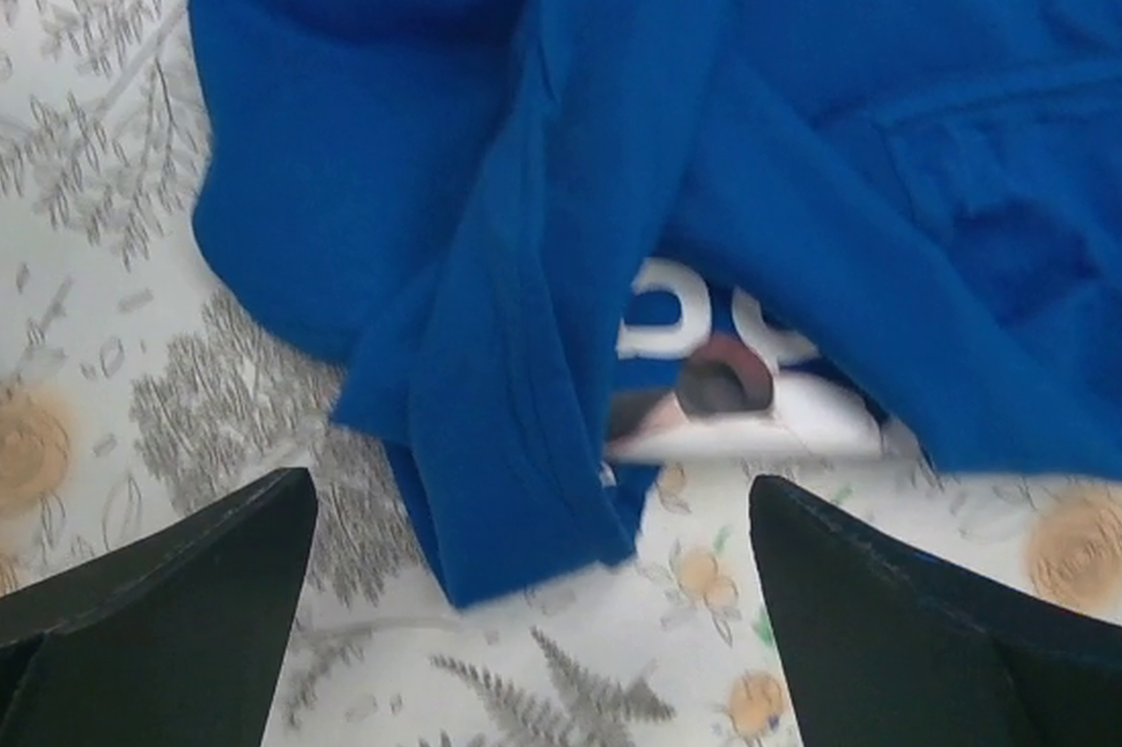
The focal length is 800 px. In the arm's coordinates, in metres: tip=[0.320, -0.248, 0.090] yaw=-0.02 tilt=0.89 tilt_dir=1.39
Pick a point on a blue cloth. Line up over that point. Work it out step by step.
Blue cloth: pixel (908, 121)
Going straight down, the gripper lands at: (520, 485)
Error right in the picture ≈ 0.103 m
Error up in the picture ≈ 0.087 m
Picture right, in the arm's axes = (cos(yaw), sin(yaw)) = (cos(-0.02), sin(-0.02)) = (1.000, -0.020)
Picture up, in the arm's axes = (-sin(yaw), cos(yaw)) = (0.020, 1.000)
Move = error right × picture right + error up × picture up = 0.103 × (1.000, -0.020) + 0.087 × (0.020, 1.000) = (0.105, 0.085) m
Goal = tip + move = (0.320, -0.248) + (0.105, 0.085) = (0.425, -0.163) m
Distance to move = √(0.105² + 0.085²) = 0.135 m
Lined up already (within 0.02 m)? 0.135 ≥ 0.02, so no
